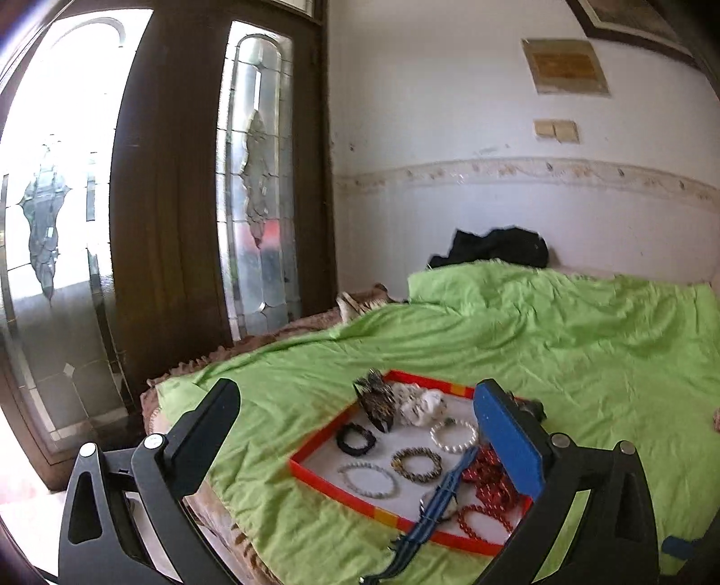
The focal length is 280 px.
> Taking depth into account, what's the distance between point (488,344) and point (204,407)? I need it in meters. Roughly is fine. Number only.
0.65
> Measure how far point (347,462) and point (317,141) are from each other. I need it in meters. Roughly is fine. Number only.
1.34
> What's the camera's distance to point (488,344)? I need it in meters. Roughly is fine. Number only.
0.61
> Which is further off, point (192,383) or point (347,462)?
point (192,383)
